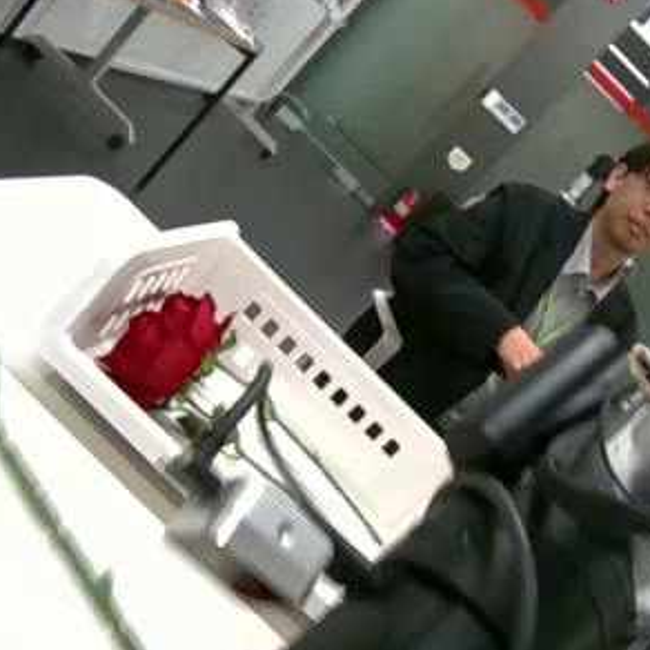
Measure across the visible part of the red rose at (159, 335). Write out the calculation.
True size ≈ 8.1 cm
Endpoints: (136, 312), (199, 375)
Size in the image = √((199 − 136)² + (375 − 312)²) = 89 px
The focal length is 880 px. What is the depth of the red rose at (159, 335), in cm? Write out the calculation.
Distance = focal length × true size ÷ size in the image = 880 × 8.1 ÷ 89 = 80.1 cm
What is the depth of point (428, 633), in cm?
27.6
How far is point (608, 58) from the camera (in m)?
5.058
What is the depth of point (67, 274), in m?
0.820
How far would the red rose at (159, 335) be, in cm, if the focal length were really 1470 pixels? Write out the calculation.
Distance = focal length × true size ÷ size in the image = 1470 × 8.1 ÷ 89 = 133.8 cm
